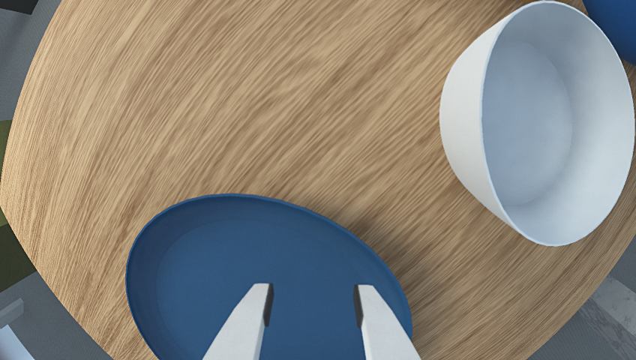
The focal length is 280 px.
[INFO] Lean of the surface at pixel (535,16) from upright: 3°
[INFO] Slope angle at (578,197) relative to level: 86°
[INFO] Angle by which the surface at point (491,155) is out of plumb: 90°
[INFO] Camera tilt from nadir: 12°
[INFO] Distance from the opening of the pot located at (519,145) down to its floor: 2.5 inches
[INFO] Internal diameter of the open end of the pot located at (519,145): 5.3 inches
